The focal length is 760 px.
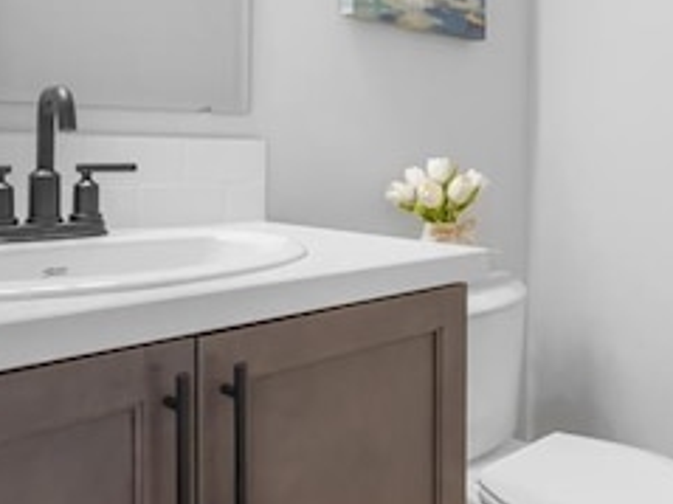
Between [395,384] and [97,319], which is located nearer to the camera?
[97,319]

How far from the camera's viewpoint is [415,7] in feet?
5.21

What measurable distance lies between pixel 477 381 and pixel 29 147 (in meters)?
0.82

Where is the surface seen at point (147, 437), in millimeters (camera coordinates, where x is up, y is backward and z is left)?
(-161, -759, 157)

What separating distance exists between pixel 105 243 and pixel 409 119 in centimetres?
76

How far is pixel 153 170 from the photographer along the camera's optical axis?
1.31 m

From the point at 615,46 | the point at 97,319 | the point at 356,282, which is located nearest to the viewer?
the point at 97,319

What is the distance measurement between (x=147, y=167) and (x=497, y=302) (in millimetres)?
645

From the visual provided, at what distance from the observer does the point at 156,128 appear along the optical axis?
4.37 ft

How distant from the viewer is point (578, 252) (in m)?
1.84

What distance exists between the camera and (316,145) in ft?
5.02

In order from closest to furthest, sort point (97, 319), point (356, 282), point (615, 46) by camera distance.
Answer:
point (97, 319) → point (356, 282) → point (615, 46)

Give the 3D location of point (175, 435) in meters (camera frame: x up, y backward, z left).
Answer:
(-0.16, -0.77, 0.14)

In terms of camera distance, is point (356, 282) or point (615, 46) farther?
point (615, 46)

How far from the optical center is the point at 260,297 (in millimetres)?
817

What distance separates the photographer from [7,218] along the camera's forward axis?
111cm

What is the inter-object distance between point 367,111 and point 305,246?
1.94 feet

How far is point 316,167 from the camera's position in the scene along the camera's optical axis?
1534mm

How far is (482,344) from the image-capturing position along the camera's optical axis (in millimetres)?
1395

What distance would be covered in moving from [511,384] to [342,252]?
600 millimetres

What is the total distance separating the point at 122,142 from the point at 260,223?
0.86ft

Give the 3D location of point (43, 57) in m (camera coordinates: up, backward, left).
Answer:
(0.30, -1.22, 0.42)

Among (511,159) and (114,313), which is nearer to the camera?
(114,313)
